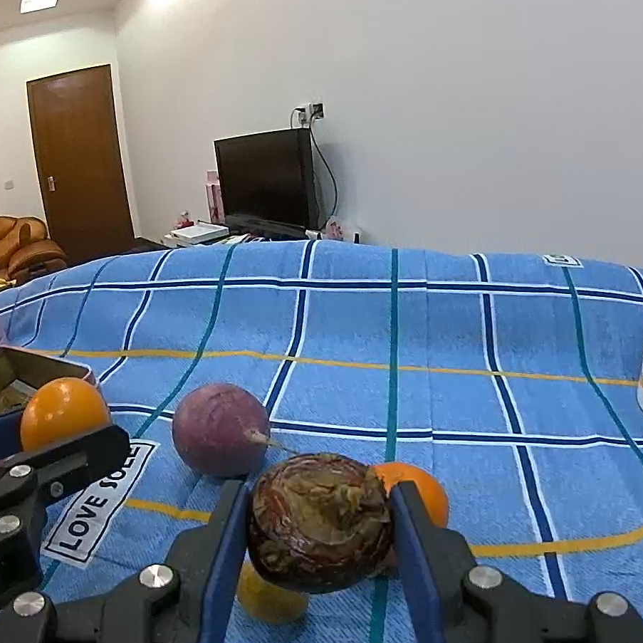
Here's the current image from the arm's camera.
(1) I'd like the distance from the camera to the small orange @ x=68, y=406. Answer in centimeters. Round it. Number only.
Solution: 14
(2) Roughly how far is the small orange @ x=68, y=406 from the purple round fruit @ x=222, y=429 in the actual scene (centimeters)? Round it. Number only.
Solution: 8
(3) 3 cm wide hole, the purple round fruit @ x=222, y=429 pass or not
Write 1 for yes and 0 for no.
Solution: 0
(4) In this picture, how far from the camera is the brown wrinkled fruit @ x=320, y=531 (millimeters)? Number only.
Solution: 103
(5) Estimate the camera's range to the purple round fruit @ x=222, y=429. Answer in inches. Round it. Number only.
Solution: 8
